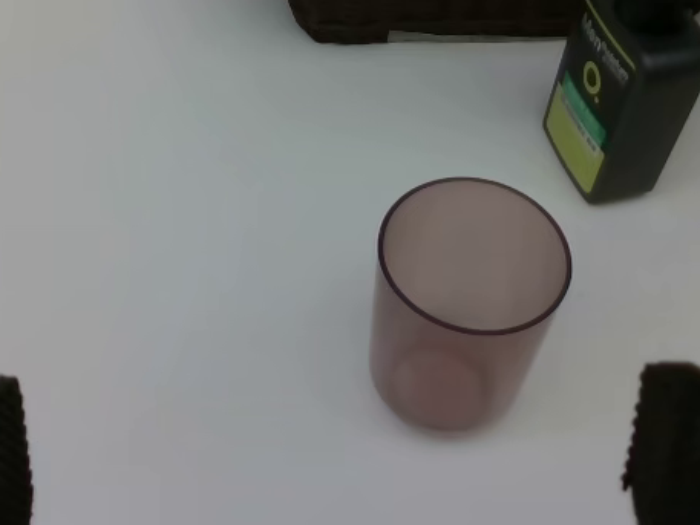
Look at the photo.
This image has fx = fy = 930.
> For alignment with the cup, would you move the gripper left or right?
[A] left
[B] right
B
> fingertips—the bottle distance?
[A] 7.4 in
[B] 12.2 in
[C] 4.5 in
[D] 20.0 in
B
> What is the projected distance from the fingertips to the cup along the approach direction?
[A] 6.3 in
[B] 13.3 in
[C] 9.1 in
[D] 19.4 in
C
